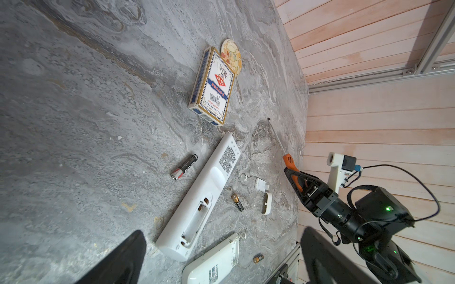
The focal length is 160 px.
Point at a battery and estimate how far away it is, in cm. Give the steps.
Position in the image: (185, 166)
Endpoints: (172, 178), (196, 155)
Apparent size = sqrt((196 - 172)^2 + (178 - 155)^2) = 33 px
Actual size ≈ 4.4 cm
Depth = focal length * actual size / apparent size = 160 * 4.4 / 33 = 21.3 cm
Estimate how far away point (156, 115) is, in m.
0.184
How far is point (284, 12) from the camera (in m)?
0.487
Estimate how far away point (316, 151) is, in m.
0.792
